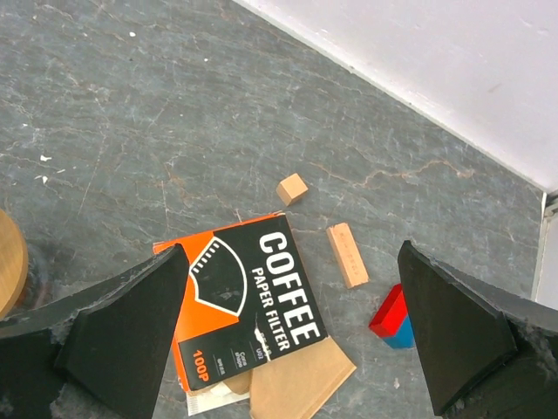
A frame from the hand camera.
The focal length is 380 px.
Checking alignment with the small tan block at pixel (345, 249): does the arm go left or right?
right
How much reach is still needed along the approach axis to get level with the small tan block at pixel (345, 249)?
16.2 cm
